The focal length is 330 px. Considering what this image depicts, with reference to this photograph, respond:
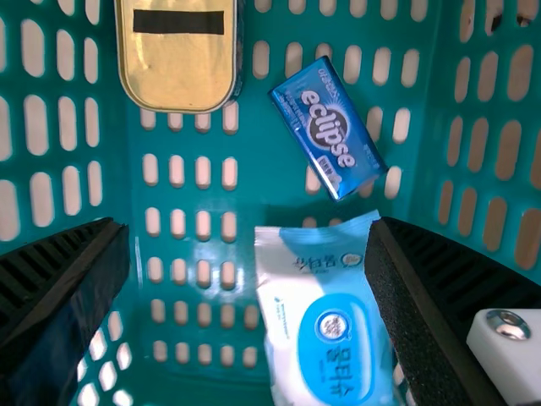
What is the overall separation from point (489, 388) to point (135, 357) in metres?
0.254

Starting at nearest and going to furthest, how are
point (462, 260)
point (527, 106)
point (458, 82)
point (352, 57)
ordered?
1. point (462, 260)
2. point (527, 106)
3. point (458, 82)
4. point (352, 57)

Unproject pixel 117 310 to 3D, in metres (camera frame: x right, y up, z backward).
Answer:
(-0.104, -0.076, -0.221)

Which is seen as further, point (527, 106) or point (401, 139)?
point (401, 139)

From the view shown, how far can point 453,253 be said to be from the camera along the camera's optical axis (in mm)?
91

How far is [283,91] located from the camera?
185mm

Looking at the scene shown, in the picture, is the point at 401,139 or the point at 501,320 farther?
the point at 401,139

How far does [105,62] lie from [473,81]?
199 mm

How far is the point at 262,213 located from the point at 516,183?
142mm

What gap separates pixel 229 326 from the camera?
25.1 cm

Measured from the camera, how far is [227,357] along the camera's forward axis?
259 mm

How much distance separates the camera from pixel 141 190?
0.734 ft

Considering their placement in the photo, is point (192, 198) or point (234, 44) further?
point (192, 198)

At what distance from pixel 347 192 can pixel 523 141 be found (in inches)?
3.48

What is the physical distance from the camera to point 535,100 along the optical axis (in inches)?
5.18

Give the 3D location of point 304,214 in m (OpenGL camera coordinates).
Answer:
(0.023, -0.011, -0.227)

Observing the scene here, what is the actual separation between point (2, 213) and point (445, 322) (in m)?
0.161

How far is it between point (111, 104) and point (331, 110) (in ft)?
0.423

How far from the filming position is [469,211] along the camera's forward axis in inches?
6.62

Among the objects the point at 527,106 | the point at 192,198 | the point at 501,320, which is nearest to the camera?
the point at 501,320

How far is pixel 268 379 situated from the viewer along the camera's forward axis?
26.1cm

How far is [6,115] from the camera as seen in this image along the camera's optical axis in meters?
0.131

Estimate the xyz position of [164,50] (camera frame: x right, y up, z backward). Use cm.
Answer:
(-5.0, 6.9, -15.4)
